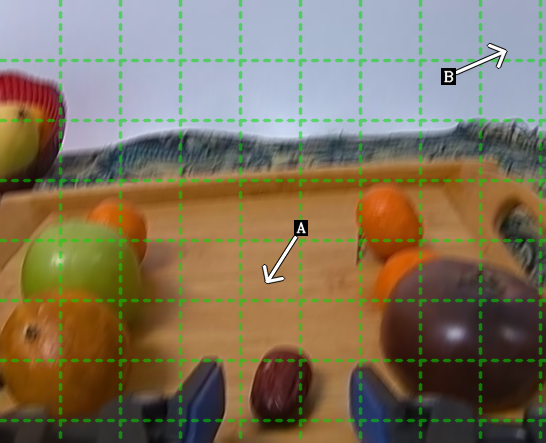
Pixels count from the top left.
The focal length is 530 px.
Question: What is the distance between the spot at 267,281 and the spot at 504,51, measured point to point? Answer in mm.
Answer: 508mm.

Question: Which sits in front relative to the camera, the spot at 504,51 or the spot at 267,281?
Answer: The spot at 267,281.

